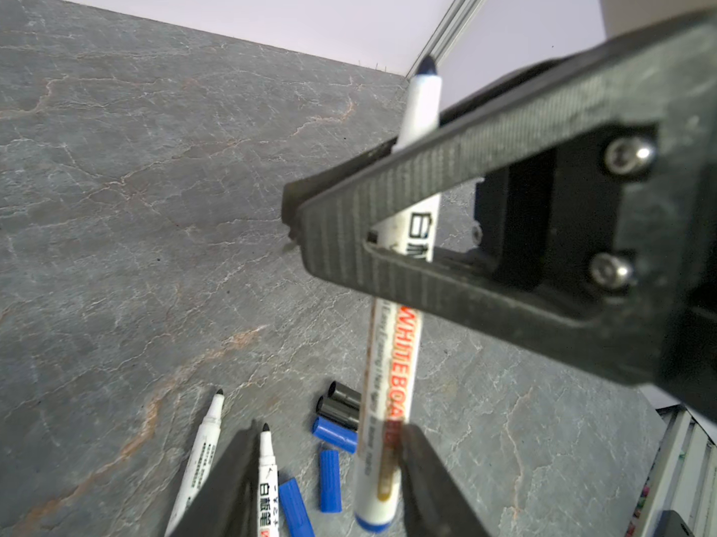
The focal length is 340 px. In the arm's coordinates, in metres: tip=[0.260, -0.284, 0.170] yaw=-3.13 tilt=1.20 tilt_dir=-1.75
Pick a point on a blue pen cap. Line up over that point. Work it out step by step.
Blue pen cap: pixel (329, 456)
Where the gripper would land: (203, 509)
Offset right in the image ~ 0.078 m
Offset up in the image ~ 0.029 m
Image right, in the arm's axes = (cos(yaw), sin(yaw)) = (cos(-3.13), sin(-3.13)) = (-1.000, -0.012)
Image up, in the arm's axes = (-sin(yaw), cos(yaw)) = (0.012, -1.000)
Move = offset right * image right + offset up * image up = 0.078 * (-1.000, -0.012) + 0.029 * (0.012, -1.000) = (-0.078, -0.030) m
Target = tip + move = (0.260, -0.284) + (-0.078, -0.030) = (0.182, -0.314) m
Distance to move = sqrt((-0.078)**2 + (-0.030)**2) = 0.084 m
Lined up before moving (within 0.02 m)? 0.084 >= 0.02, so no
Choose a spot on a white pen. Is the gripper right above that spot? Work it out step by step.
White pen: pixel (406, 233)
Where the gripper would land: (203, 509)
Offset right in the image ~ -0.002 m
Offset up in the image ~ 0.032 m
Image right, in the arm's axes = (cos(yaw), sin(yaw)) = (cos(-3.13), sin(-3.13)) = (-1.000, -0.012)
Image up, in the arm's axes = (-sin(yaw), cos(yaw)) = (0.012, -1.000)
Move = offset right * image right + offset up * image up = -0.002 * (-1.000, -0.012) + 0.032 * (0.012, -1.000) = (0.002, -0.032) m
Target = tip + move = (0.260, -0.284) + (0.002, -0.032) = (0.262, -0.316) m
Distance to move = sqrt(0.002**2 + (-0.032)**2) = 0.032 m
Lined up (within 0.02 m)? 0.032 >= 0.02, so no
